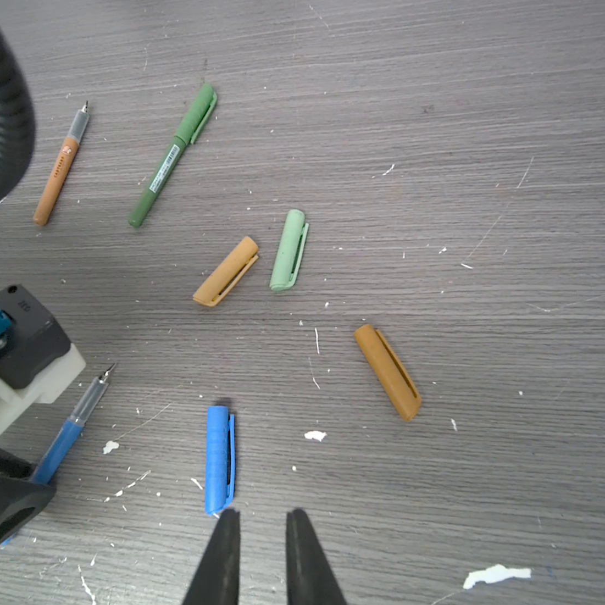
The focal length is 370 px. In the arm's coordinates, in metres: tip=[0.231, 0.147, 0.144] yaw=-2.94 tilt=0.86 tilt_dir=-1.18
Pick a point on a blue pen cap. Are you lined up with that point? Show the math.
Blue pen cap: at (220, 473)
Spot straight below the gripper: (310, 492)
Error right in the image ≈ -0.053 m
Error up in the image ≈ 0.011 m
Image right, in the arm's axes = (cos(yaw), sin(yaw)) = (cos(-2.94), sin(-2.94)) = (-0.980, -0.200)
Image up, in the arm's axes = (-sin(yaw), cos(yaw)) = (0.200, -0.980)
Move = error right × image right + error up × image up = -0.053 × (-0.980, -0.200) + 0.011 × (0.200, -0.980) = (0.054, 0.000) m
Goal = tip + move = (0.231, 0.147) + (0.054, 0.000) = (0.285, 0.147) m
Distance to move = √(0.054² + 0.000²) = 0.054 m
Lined up (within 0.02 m)? 0.054 ≥ 0.02, so no
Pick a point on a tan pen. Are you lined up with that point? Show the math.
Tan pen: at (70, 145)
Spot straight below the gripper: (310, 492)
Error right in the image ≈ -0.199 m
Error up in the image ≈ 0.268 m
Image right, in the arm's axes = (cos(yaw), sin(yaw)) = (cos(-2.94), sin(-2.94)) = (-0.980, -0.200)
Image up, in the arm's axes = (-sin(yaw), cos(yaw)) = (0.200, -0.980)
Move = error right × image right + error up × image up = -0.199 × (-0.980, -0.200) + 0.268 × (0.200, -0.980) = (0.249, -0.223) m
Goal = tip + move = (0.231, 0.147) + (0.249, -0.223) = (0.480, -0.076) m
Distance to move = √(0.249² + (-0.223)²) = 0.334 m
Lined up (within 0.02 m)? 0.334 ≥ 0.02, so no
